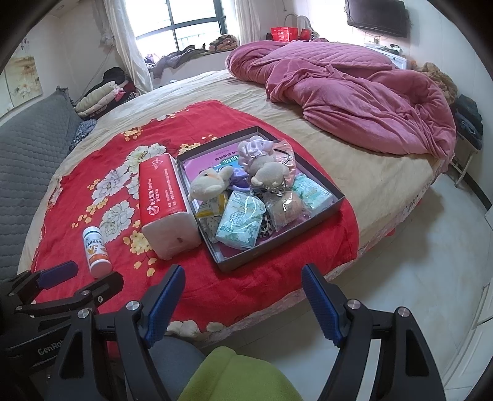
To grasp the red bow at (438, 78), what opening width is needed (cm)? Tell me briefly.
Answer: The camera can't see the red bow from here.
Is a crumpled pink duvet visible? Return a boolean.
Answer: true
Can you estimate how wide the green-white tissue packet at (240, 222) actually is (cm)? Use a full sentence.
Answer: A grasp on the green-white tissue packet at (240, 222) requires a jaw opening of about 5.5 cm.
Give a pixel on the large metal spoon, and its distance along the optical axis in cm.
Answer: I can't find the large metal spoon in this picture.
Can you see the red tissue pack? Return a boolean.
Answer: true
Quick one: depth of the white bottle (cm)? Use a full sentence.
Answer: The white bottle appears at a camera distance of 27.4 cm.
